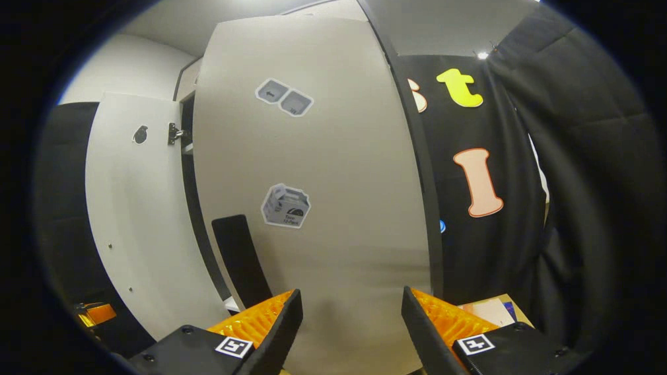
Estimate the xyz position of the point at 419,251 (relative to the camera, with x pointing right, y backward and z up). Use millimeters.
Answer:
(117, -254, -99)

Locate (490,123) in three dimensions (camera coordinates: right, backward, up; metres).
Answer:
(0.703, -0.719, 0.353)

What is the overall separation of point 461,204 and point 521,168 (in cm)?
37.3

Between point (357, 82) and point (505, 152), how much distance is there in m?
0.838

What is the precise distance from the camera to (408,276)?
0.837 ft

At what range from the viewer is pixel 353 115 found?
26.0 centimetres

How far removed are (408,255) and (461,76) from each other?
3.534 ft

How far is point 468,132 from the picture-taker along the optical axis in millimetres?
742

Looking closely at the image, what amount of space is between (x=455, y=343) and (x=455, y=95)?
106.3 cm

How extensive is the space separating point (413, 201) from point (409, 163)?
0.057 m

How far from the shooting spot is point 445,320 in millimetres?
79

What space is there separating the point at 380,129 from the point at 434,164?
60.2 cm

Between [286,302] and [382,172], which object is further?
[382,172]

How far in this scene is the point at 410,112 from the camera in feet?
0.818

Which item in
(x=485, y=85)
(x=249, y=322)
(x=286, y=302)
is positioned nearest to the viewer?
(x=249, y=322)

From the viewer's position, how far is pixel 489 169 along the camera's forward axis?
696 mm

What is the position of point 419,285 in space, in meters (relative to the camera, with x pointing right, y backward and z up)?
(0.122, -0.253, -0.160)

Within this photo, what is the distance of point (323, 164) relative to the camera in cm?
26.3

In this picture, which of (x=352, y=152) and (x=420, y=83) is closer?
(x=352, y=152)

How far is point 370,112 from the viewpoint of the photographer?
0.259 meters

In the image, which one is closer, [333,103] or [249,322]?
[249,322]

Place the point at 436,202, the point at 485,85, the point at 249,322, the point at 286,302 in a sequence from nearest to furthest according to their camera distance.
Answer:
the point at 249,322 < the point at 286,302 < the point at 436,202 < the point at 485,85

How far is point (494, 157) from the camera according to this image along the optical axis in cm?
69.5
